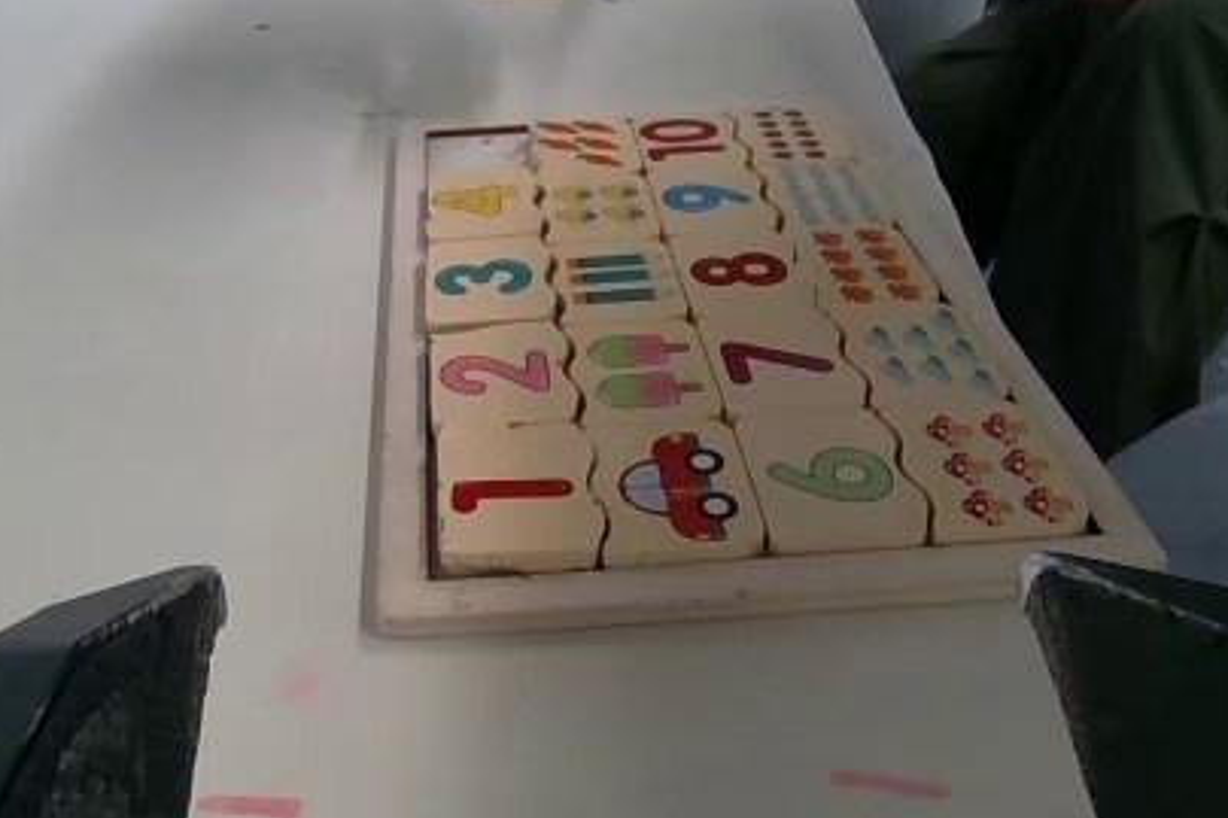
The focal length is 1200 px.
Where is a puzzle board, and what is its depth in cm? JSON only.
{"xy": [700, 384], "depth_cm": 23.5}
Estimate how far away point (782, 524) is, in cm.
20.3
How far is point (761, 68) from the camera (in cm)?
38.1
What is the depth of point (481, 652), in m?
0.19
